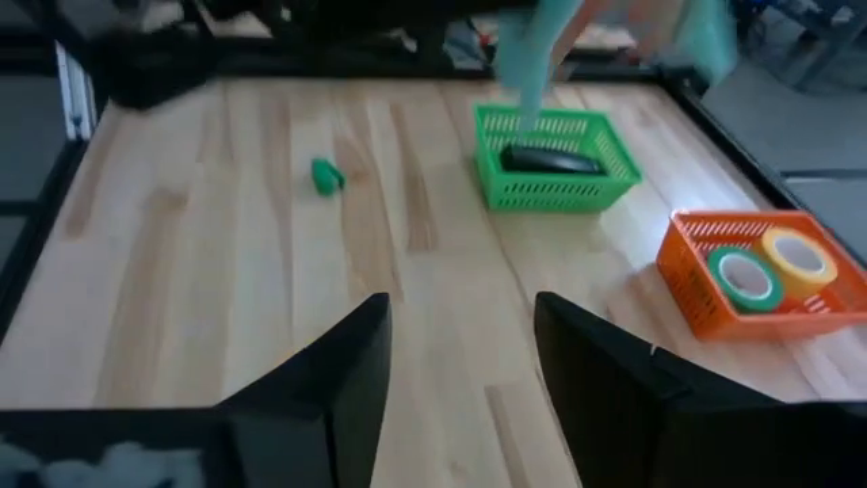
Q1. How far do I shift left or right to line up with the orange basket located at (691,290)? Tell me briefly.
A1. Should be 20.9 cm right.

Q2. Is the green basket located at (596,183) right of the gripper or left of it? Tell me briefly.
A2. Pretty sure it's right.

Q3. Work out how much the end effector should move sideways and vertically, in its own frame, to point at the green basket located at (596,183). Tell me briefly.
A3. Move 14.2 cm right and 3.5 cm down.

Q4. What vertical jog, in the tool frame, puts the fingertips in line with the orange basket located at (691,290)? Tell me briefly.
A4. The gripper should go 11.1 cm down.

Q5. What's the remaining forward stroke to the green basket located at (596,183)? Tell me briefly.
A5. Still 30.6 cm.

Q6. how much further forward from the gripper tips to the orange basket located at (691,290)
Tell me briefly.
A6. 23.7 cm more.

